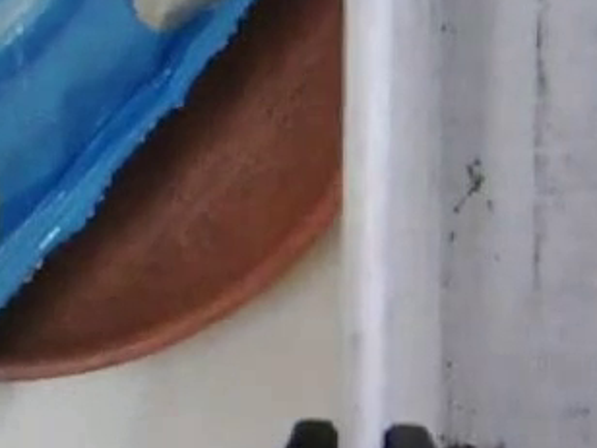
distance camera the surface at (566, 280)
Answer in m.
I'd estimate 0.171 m.
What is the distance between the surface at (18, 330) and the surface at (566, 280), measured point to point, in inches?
About 4.0 in apart.
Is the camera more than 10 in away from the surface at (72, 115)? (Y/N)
N
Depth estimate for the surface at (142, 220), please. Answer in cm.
The surface at (142, 220) sits about 17.8 cm away.
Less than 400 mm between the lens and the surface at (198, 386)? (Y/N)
Y
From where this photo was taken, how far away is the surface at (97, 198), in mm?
That's 175 mm.
